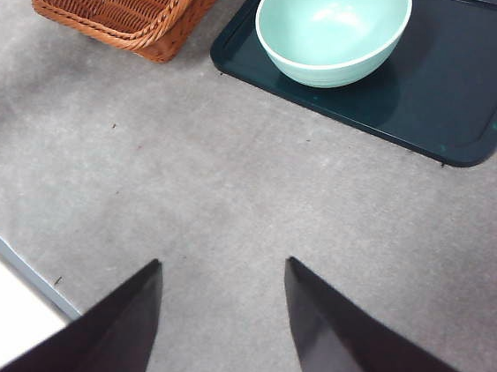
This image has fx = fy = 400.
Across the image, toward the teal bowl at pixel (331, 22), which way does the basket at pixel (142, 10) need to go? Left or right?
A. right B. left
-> A.
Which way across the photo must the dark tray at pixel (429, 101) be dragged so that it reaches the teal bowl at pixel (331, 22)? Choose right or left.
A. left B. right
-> A.
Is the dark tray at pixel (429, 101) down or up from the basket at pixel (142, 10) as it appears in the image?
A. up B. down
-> B.
